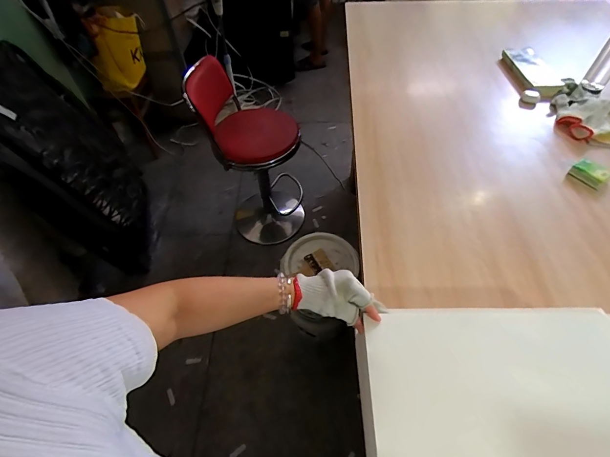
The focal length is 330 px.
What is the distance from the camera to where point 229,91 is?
4.443ft

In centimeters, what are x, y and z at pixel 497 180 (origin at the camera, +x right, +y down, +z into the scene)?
(46.3, -11.6, 79.6)

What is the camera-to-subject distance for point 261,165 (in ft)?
4.201

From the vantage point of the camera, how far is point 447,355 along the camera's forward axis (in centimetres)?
46.9

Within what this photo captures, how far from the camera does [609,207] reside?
73.7 centimetres

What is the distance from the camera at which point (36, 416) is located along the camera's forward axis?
20.2cm

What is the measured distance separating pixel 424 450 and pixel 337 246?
715 mm

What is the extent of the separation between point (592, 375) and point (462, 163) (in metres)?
0.537

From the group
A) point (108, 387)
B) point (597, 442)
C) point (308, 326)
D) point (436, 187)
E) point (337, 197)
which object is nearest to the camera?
point (108, 387)

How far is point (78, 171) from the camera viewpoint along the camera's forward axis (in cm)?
123.2

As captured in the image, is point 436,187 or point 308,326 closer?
point 436,187

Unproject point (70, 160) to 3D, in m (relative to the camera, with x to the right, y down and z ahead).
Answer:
(-0.868, -0.253, 1.224)

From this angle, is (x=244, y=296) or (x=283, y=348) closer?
(x=244, y=296)

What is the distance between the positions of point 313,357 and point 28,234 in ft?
4.094

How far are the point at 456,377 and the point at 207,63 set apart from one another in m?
1.318

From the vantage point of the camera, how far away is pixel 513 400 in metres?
0.431

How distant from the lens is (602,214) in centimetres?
72.8

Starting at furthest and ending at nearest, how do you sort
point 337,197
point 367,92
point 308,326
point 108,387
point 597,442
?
point 337,197 > point 308,326 > point 367,92 > point 597,442 > point 108,387

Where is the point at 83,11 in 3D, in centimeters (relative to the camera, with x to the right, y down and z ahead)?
(-113.1, -110.9, 168.7)

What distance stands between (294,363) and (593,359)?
1.007 metres

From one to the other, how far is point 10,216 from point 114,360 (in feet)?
4.412

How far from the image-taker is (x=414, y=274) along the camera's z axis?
67.6 cm

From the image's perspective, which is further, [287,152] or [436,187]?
[287,152]
